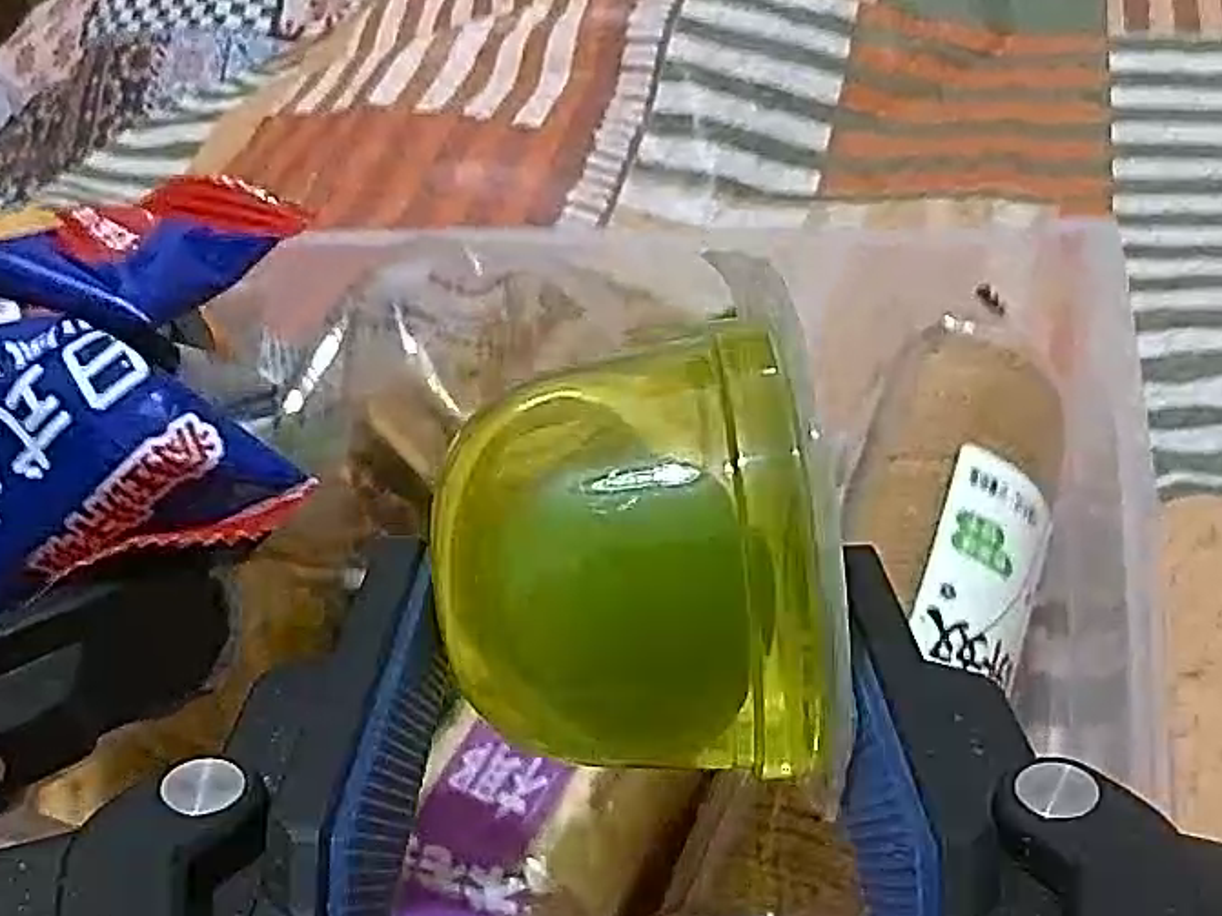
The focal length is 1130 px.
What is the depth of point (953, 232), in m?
0.216
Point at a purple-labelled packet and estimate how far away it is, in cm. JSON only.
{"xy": [488, 829], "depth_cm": 15.9}
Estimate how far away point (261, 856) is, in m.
0.071
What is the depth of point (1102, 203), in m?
0.390
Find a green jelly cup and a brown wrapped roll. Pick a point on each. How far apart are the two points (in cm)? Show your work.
Green jelly cup: at (634, 574), depth ≈ 9.5 cm
Brown wrapped roll: at (980, 483), depth ≈ 16.8 cm
Gap in the image plane ≈ 5.5 cm
Depth gap = 16.8 − 9.5 = 7.3 cm
Distance = √(gap in the image plane² + depth gap²) = √(5.5² + 7.3²) = 9.1 cm
